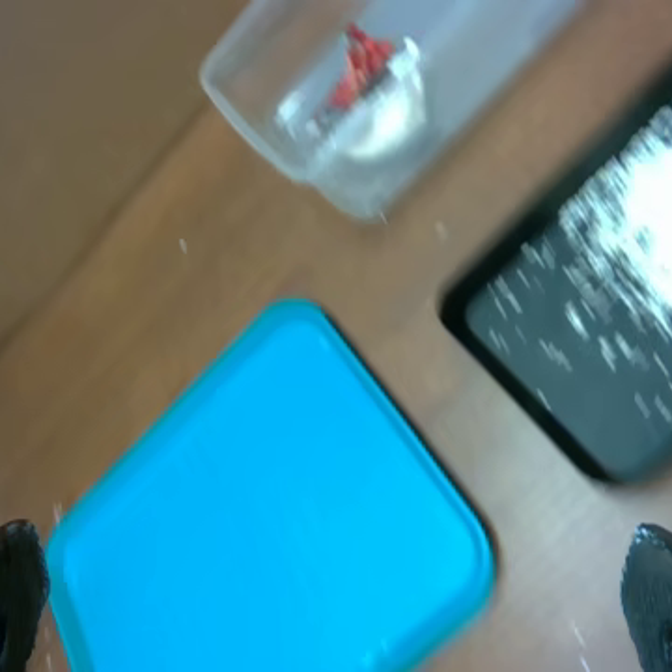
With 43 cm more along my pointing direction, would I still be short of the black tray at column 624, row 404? No.
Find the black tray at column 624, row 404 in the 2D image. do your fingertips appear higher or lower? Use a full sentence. The fingertips are lower in the 2D image.
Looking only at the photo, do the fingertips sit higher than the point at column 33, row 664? Yes.
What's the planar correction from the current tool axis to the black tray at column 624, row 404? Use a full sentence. Move the gripper 19.5 cm to the right and 14.0 cm down.
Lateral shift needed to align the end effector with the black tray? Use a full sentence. The sideways correction needed to align the end effector with the black tray is 19.5 cm to the right.
